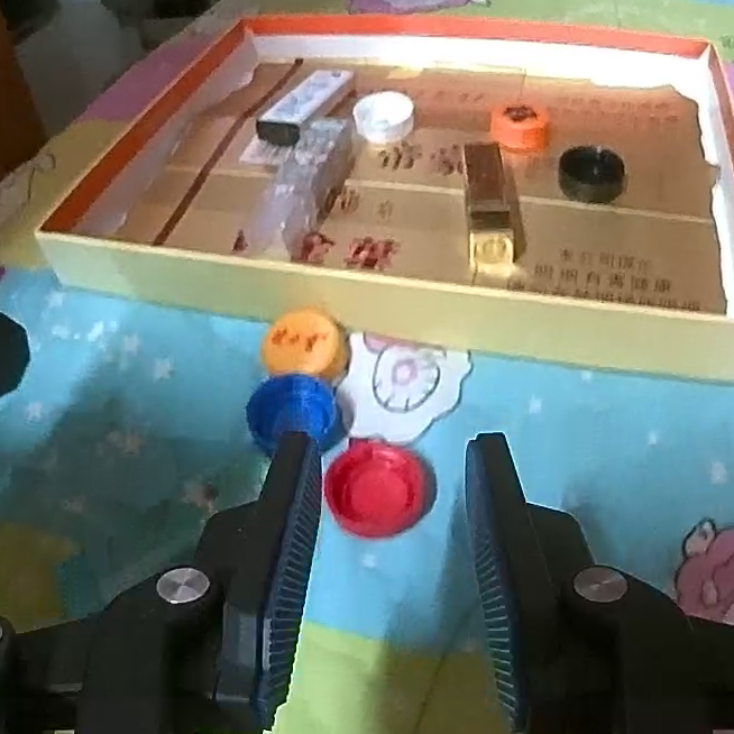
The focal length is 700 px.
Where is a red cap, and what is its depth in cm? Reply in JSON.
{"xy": [376, 484], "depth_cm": 20.7}
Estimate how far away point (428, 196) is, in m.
0.314
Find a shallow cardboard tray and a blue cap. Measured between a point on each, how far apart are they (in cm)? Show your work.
Shallow cardboard tray: pixel (398, 305), depth ≈ 24.0 cm
Blue cap: pixel (293, 411), depth ≈ 23.1 cm
Offset in the image plane ≈ 5.0 cm
Depth offset = 24.0 − 23.1 = 0.9 cm
Total distance = √(offset in the image plane² + depth offset²) = √(5.0² + 0.9²) = 5.1 cm
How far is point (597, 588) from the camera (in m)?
0.077
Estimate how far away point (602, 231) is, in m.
0.289
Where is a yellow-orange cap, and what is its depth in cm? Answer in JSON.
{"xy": [308, 341], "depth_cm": 24.3}
